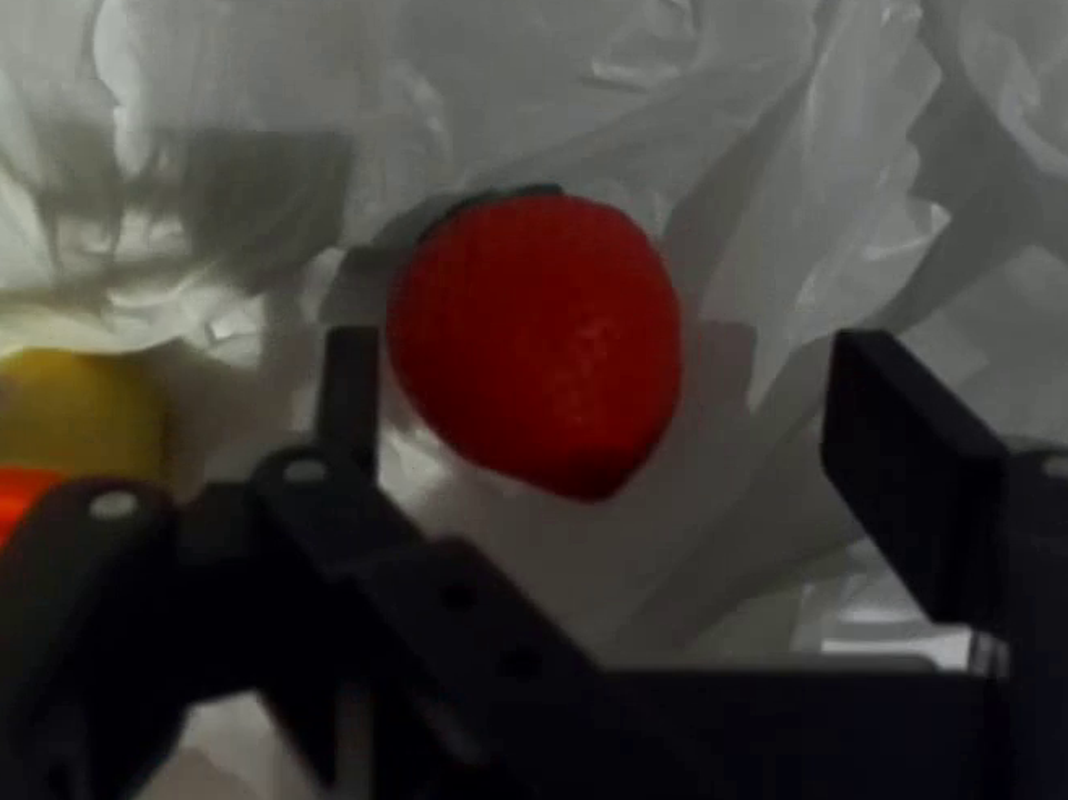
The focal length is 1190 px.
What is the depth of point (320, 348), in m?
0.20
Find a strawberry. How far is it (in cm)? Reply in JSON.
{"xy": [534, 322], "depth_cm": 16.8}
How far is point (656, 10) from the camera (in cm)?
18.6
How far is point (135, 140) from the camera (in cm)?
17.9
